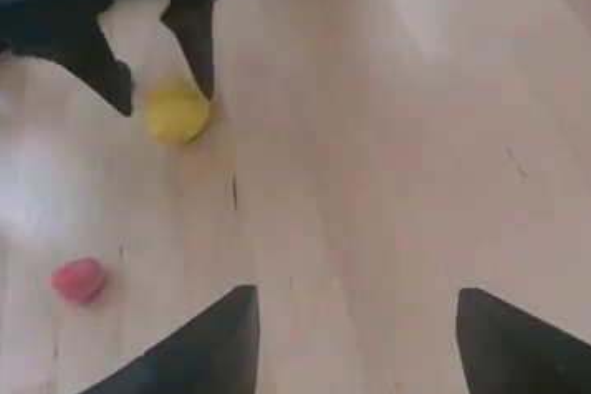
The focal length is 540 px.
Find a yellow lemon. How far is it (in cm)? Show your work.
Pixel: (177, 105)
Opposite edges: (177, 80), (177, 144)
Apparent size = 144 - 80 = 64 px
Physical size: about 4.5 cm
Depth = focal length * physical size / apparent size = 540 * 4.5 / 64 = 38.0 cm
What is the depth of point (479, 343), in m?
0.094
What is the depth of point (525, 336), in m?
0.081
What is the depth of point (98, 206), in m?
0.396
